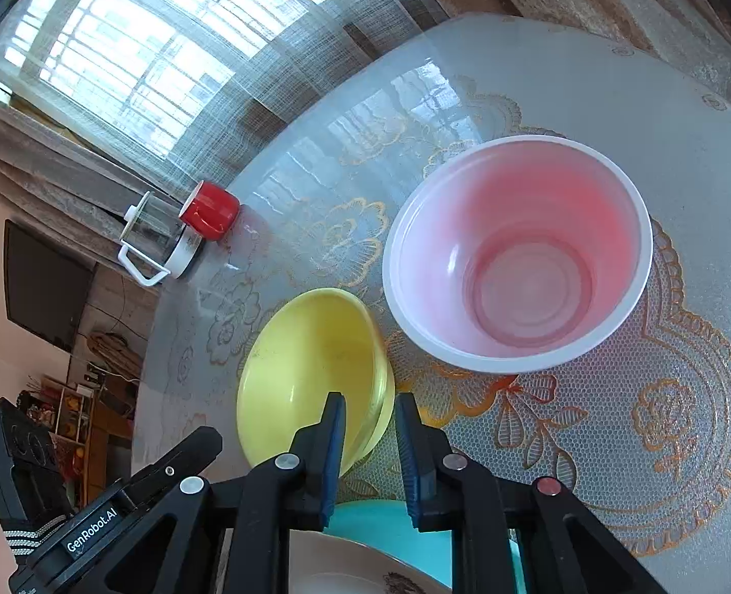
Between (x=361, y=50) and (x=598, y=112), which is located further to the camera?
(x=361, y=50)

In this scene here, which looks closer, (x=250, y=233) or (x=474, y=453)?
(x=474, y=453)

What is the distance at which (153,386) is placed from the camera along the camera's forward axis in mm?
457

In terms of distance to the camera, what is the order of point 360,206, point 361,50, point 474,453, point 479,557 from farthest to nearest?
point 361,50, point 360,206, point 474,453, point 479,557

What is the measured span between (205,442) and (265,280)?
0.201 metres

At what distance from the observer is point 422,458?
7.6 cm

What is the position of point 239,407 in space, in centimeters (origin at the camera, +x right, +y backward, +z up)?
(-8.1, -17.9, -6.9)

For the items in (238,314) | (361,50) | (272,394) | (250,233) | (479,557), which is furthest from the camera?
(361,50)

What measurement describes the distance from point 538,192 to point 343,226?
182mm

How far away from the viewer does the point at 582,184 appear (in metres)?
0.106

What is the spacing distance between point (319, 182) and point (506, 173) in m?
0.264

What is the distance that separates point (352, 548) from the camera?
0.086 metres

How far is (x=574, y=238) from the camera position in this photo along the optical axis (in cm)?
13.0

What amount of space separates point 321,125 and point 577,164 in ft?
1.525

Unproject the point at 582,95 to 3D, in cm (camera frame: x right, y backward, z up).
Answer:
(18.0, -17.4, 17.4)

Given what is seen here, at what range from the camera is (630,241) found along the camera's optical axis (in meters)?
0.078

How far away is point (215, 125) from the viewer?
0.786 meters

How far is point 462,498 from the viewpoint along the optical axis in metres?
0.060

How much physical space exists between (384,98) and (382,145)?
0.433 feet

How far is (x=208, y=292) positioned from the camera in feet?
1.405

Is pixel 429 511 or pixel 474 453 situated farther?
pixel 474 453

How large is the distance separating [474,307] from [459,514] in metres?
0.116

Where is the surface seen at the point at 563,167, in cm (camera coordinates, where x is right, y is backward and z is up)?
(8.9, -11.2, 6.0)
